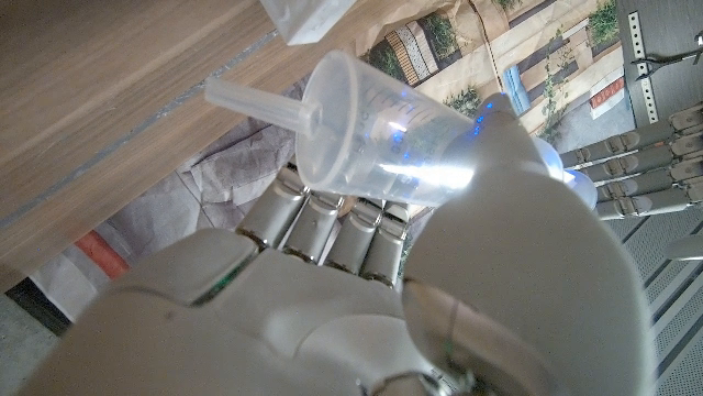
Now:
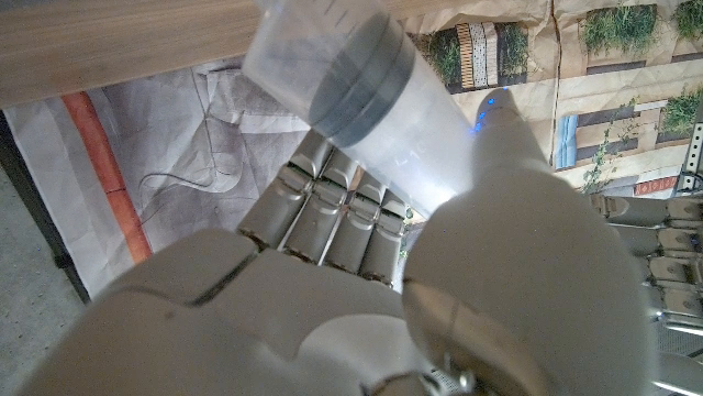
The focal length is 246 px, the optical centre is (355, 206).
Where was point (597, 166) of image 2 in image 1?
[550, 99]
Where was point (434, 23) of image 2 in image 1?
[366, 43]
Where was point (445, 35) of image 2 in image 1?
[379, 49]
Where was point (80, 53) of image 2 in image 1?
[88, 205]
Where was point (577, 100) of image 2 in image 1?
[511, 53]
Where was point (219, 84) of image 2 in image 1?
[203, 173]
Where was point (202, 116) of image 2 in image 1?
[198, 206]
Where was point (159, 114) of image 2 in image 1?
[162, 221]
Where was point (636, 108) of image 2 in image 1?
[564, 36]
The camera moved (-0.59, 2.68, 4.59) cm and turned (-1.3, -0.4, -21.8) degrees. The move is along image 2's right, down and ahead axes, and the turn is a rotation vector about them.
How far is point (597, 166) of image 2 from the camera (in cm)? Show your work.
In image 1: (550, 99)
Lens distortion: small, but non-square pixels can throw off triangulation
Depth ≈ 64.6 cm
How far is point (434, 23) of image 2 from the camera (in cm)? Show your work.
In image 1: (366, 43)
Lens distortion: small, but non-square pixels can throw off triangulation
Depth ≈ 50.8 cm
